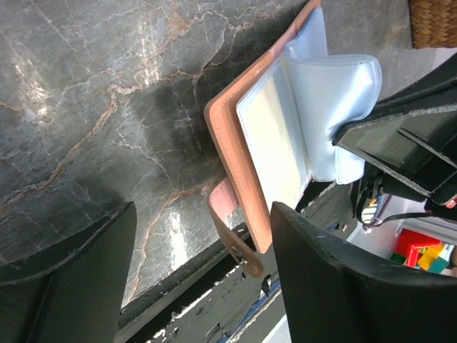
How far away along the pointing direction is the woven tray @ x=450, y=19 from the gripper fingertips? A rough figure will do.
30 cm.

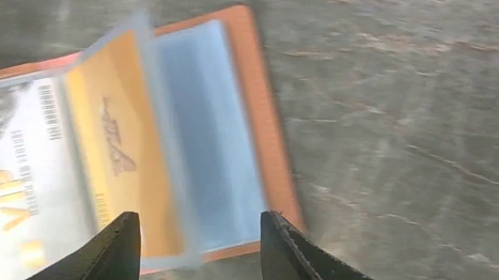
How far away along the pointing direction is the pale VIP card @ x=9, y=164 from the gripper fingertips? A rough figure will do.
5 cm.

